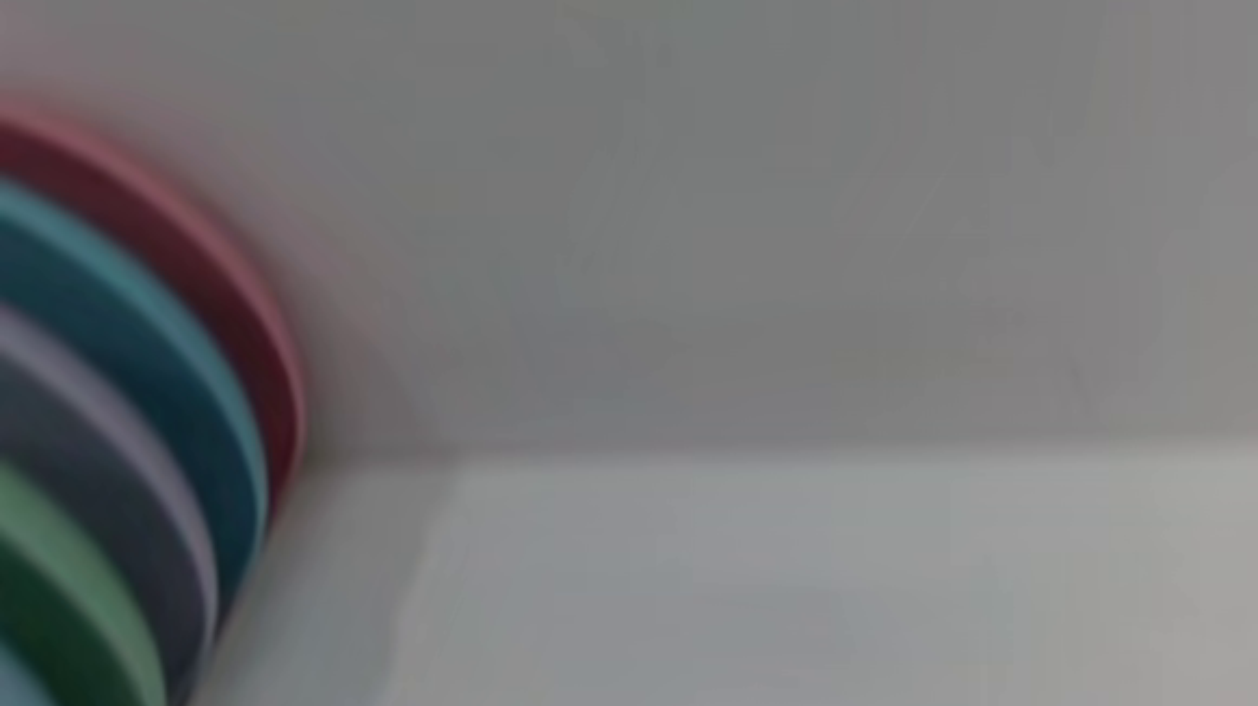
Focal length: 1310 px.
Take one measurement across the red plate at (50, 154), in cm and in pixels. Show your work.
Real span ≈ 13.1 cm
Edges: (36, 106), (304, 441)
Span in pixels = √((304 - 36)² + (441 - 106)²) = 429 px
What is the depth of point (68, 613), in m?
0.32
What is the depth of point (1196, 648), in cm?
34.1
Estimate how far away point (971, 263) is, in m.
0.38
